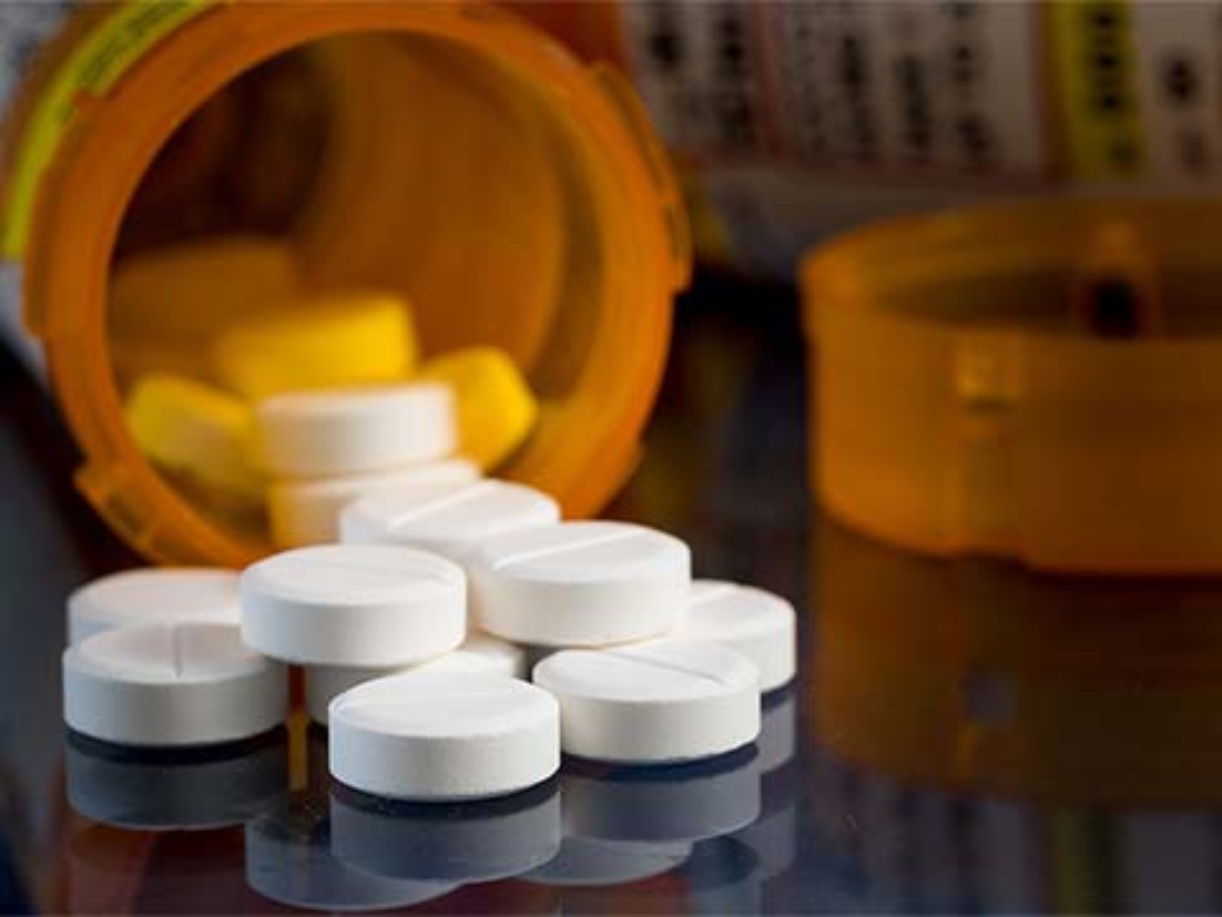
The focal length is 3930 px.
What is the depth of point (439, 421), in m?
0.188
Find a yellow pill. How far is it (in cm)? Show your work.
Pixel: (319, 345)
Edge pixels: (215, 360), (413, 329)
Apparent size = √((413 - 215)² + (360 - 329)²) = 200 px
Actual size ≈ 1.0 cm
Depth = focal length · actual size / apparent size = 3930 · 1.0 / 200 = 19.6 cm
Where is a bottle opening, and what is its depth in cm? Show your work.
Pixel: (378, 215)
Edge pixels: (47, 322), (658, 179)
Apparent size = √((658 - 47)² + (322 - 179)²) = 628 px
Actual size ≈ 3.4 cm
Depth = focal length · actual size / apparent size = 3930 · 3.4 / 628 = 21.3 cm
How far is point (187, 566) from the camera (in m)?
0.182
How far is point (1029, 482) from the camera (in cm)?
18.5
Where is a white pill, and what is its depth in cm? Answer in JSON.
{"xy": [444, 737], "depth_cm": 15.4}
